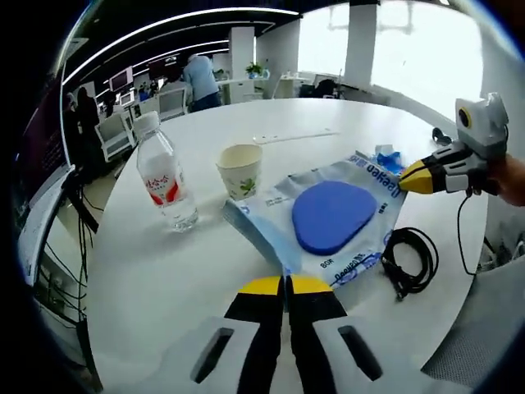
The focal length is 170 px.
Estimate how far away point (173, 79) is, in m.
1.938
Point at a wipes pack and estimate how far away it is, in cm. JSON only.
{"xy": [261, 217], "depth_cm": 15.6}
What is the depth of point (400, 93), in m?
1.669
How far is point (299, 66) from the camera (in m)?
3.425
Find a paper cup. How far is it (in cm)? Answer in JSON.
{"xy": [239, 160], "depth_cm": 26.5}
